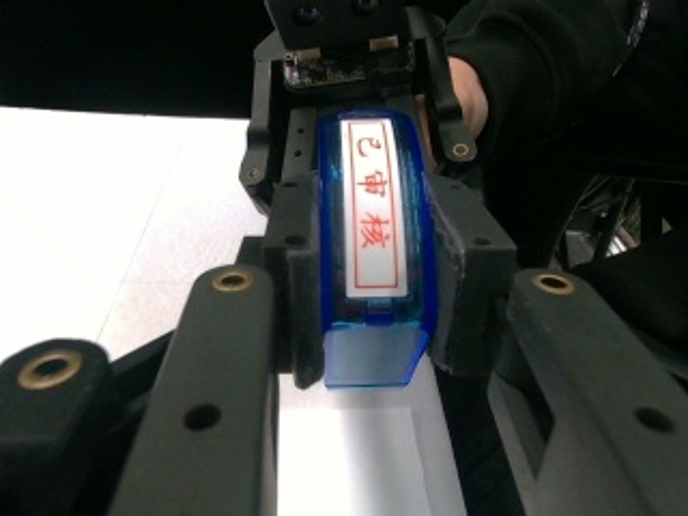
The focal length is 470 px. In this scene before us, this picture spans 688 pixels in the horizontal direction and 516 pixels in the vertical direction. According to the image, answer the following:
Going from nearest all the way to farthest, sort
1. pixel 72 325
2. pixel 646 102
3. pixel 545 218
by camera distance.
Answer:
pixel 72 325 < pixel 646 102 < pixel 545 218

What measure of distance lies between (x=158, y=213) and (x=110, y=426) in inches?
13.00

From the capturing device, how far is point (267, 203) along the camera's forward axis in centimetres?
16.7

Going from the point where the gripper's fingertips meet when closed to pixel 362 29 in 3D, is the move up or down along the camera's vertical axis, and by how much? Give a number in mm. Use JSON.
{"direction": "up", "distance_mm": 76}

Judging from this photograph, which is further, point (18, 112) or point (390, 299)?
point (18, 112)

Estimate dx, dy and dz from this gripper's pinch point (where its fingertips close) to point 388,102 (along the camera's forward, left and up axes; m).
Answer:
(0.059, -0.013, 0.051)

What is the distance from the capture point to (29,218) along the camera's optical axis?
34.8 cm

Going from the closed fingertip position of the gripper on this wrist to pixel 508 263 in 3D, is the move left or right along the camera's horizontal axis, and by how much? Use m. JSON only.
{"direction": "right", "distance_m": 0.027}

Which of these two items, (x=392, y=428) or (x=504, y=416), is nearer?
(x=504, y=416)

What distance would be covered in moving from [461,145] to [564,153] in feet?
0.806

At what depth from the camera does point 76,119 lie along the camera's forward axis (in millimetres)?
466

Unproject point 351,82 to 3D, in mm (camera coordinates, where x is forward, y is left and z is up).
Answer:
(167, -3, 63)

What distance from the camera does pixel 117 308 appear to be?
11.49 inches

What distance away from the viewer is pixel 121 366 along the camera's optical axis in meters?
0.072

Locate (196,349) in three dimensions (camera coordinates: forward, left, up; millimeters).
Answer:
(62, 20, -12)

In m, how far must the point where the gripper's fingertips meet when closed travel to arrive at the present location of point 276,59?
0.106

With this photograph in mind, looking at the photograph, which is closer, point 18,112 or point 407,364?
point 407,364

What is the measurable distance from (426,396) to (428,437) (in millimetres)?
25

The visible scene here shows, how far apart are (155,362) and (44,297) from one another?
270 mm

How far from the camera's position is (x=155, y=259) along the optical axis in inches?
12.90

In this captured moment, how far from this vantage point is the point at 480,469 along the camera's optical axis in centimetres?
23.8

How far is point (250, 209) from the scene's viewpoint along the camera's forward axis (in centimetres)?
37.9

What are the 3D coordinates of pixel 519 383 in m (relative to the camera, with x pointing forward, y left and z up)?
(0.080, -0.030, -0.021)

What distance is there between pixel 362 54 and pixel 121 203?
0.275 metres

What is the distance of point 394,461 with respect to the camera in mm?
235

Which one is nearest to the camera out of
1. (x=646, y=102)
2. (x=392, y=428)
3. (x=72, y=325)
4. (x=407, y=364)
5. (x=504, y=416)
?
(x=504, y=416)

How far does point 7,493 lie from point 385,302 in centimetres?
6.7
